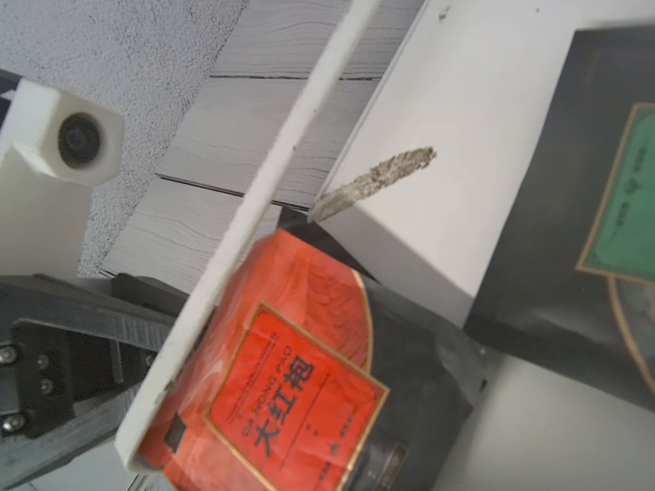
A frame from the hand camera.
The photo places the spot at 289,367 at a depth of 4.5 inches.
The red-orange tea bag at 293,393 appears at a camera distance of 4.4 inches.
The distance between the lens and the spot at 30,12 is 17.3 inches.
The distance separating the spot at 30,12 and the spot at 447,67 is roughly 17.4 inches.
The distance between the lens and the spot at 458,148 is 4.9 inches.
